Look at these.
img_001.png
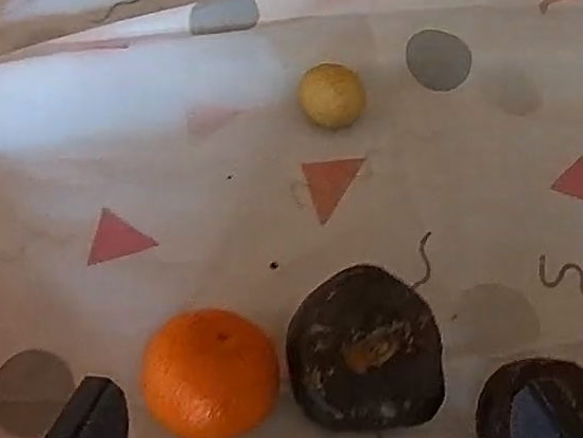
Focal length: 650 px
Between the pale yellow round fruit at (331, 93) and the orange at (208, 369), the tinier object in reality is the pale yellow round fruit.
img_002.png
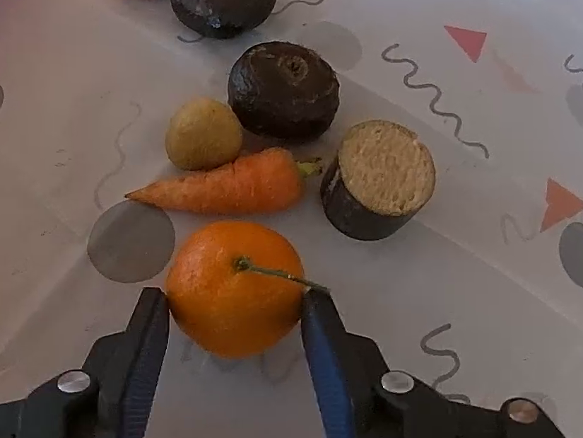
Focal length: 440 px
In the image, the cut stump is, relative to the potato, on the right.
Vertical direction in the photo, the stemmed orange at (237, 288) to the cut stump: up.
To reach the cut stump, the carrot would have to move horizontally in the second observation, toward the right.
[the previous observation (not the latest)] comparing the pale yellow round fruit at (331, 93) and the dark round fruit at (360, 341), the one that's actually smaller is the pale yellow round fruit.
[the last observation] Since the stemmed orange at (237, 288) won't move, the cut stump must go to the left in the image to meet it.
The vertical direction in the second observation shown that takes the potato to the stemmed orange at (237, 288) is down.
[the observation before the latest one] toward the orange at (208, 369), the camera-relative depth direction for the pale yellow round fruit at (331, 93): closer
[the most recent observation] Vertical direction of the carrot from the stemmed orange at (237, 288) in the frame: up
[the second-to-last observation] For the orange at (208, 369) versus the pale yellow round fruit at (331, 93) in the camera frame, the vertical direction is down.
